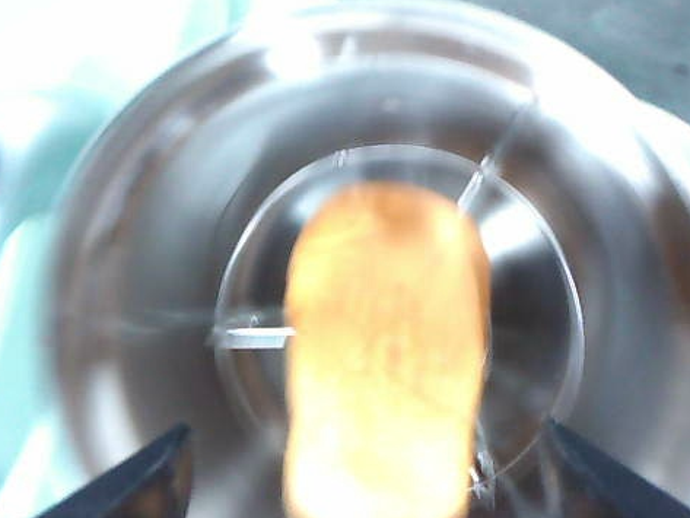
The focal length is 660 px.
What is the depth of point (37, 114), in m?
0.172
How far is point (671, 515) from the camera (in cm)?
8.7
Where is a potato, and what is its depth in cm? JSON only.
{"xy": [388, 275], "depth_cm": 15.5}
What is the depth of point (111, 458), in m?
0.166
